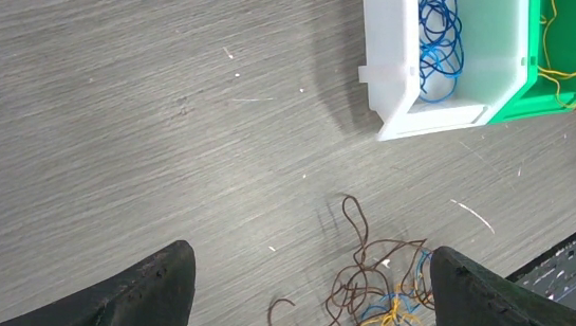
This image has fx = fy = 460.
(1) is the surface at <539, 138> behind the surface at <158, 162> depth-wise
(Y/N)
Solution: Y
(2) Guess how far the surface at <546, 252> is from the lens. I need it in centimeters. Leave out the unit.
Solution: 53.5
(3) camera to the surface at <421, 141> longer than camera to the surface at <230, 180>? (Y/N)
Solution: Y
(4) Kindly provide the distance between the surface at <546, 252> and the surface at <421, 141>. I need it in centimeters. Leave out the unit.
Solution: 24.8
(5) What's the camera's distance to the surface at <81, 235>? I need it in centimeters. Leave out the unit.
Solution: 34.4
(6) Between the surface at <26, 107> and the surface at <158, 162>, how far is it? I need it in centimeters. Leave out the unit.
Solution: 9.2
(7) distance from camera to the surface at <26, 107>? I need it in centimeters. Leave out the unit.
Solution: 32.2
